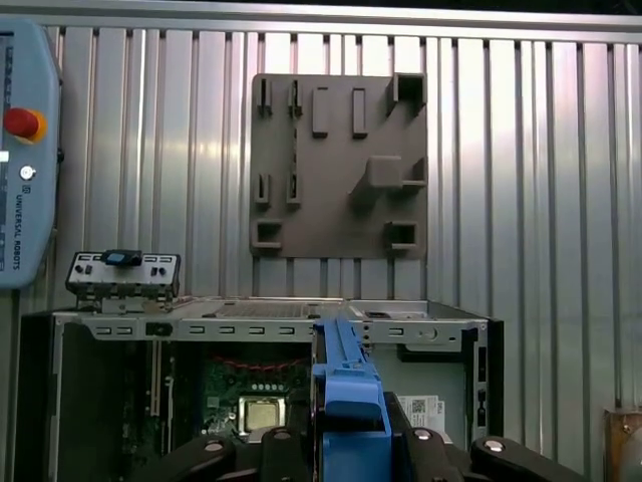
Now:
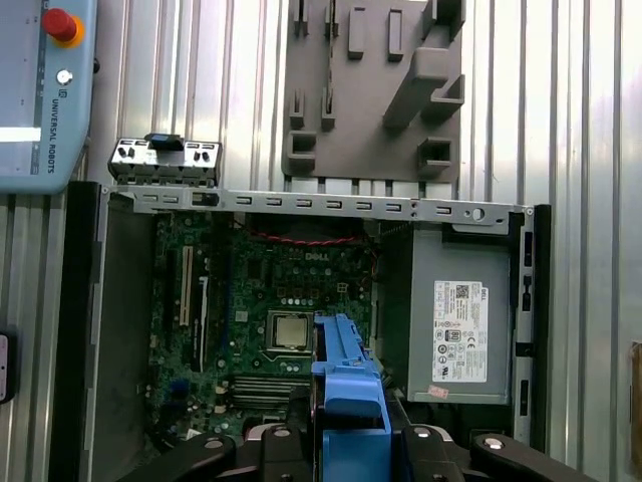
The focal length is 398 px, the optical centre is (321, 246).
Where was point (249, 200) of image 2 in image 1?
[202, 329]
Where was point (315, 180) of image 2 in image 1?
[284, 260]
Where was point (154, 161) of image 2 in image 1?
[112, 278]
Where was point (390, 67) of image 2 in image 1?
[355, 144]
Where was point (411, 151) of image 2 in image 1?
[378, 229]
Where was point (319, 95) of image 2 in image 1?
[284, 178]
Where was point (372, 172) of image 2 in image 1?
[340, 251]
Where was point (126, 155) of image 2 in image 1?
[84, 272]
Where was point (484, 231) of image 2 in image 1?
[437, 349]
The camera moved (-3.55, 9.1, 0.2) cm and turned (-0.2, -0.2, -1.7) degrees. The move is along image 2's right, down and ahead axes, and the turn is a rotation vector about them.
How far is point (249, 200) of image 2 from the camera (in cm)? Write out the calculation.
In image 1: (202, 329)
Lens distortion: small
With the camera's turn undone = (202, 329) rotated by (0.2, 0.2, 1.7) degrees = (201, 324)
Parallax in y = 324 − 200 = 124 px
Pixels from centre = 324 − 246 = 78 px
Depth = (focal length × move down − pixels from centre × move ahead) / parallax = (398 × 9.1 − 78 × 0.2) / 124 = (3621.8 − 15.6) / 124 = 3606.2 / 124 = 29.1 cm
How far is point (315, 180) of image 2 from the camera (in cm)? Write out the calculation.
In image 1: (284, 260)
Lens distortion: small
With the camera's turn undone = (284, 260) rotated by (0.2, 0.2, 1.7) degrees = (285, 258)
Parallax in y = 258 − 180 = 78 px
Pixels from centre = 258 − 246 = 12 px
Depth = (focal length × move down − pixels from centre × move ahead) / parallax = (398 × 9.1 − 12 × 0.2) / 78 = (3621.8 − 2.4) / 78 = 3619.4 / 78 = 46.4 cm
